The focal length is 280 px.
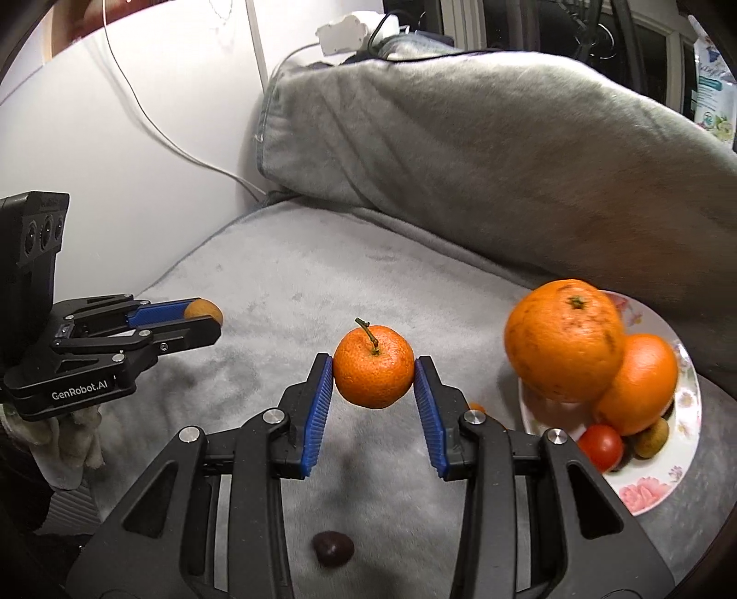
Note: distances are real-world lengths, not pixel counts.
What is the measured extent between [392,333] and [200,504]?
0.321 feet

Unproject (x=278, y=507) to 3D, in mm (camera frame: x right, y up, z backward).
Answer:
(-21, -50, -49)

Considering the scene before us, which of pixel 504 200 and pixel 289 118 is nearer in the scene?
pixel 504 200

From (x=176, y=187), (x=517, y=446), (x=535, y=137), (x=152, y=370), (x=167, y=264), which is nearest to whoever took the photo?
(x=517, y=446)

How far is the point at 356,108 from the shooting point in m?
0.252

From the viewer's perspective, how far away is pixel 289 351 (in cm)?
22.2

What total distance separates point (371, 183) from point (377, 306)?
155 millimetres

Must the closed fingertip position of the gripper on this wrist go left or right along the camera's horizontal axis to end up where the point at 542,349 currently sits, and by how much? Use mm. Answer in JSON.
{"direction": "right", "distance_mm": 78}

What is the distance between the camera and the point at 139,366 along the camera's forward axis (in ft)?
0.334

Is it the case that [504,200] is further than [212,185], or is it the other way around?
[212,185]

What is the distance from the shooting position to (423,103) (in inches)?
7.72

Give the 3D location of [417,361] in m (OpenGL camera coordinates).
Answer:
(0.020, -0.030, -0.115)

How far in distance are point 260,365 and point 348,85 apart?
286 mm

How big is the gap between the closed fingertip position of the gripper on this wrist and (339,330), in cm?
10.6

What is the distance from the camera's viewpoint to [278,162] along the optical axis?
1.135 ft

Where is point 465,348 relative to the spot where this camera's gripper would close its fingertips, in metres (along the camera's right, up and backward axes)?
(0.071, -0.006, -0.074)

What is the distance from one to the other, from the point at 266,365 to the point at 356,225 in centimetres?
20.1

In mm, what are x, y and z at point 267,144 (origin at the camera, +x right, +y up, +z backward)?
(-141, 201, -335)

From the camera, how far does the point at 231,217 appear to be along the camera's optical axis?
40.1 centimetres

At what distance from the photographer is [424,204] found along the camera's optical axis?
27.9cm

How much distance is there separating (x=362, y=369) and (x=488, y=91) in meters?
0.203

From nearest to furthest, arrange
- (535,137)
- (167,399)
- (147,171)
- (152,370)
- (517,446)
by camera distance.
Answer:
(517,446) → (535,137) → (167,399) → (152,370) → (147,171)

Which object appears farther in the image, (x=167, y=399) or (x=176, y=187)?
(x=176, y=187)

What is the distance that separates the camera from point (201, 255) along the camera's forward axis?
0.345m

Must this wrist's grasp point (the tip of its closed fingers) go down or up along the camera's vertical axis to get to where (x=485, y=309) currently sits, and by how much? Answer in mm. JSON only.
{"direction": "up", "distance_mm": 21}

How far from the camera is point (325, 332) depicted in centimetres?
23.1

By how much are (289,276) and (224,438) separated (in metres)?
0.229
